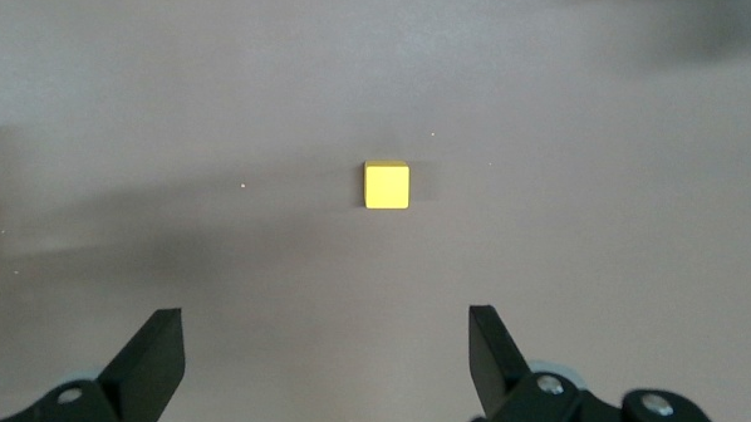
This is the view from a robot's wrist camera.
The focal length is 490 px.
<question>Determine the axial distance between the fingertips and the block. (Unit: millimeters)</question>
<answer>Around 406 millimetres.</answer>
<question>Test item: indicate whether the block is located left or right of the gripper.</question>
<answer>Right.</answer>
